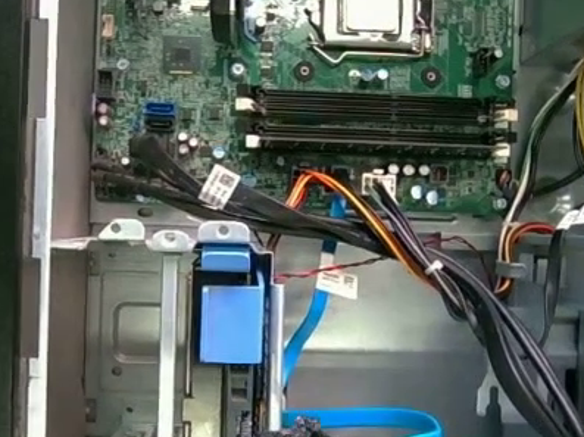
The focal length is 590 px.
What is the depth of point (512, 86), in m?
0.34
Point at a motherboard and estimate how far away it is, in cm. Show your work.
Location: (300, 19)
Opposite edges: (98, 37), (513, 42)
Size in the image = √((513 - 98)² + (42 - 37)²) = 415 px
Actual size ≈ 24.2 cm
Depth = focal length · actual size / size in the image = 590 · 24.2 / 415 = 34.4 cm
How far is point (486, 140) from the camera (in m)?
0.33
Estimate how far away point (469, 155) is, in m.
0.33
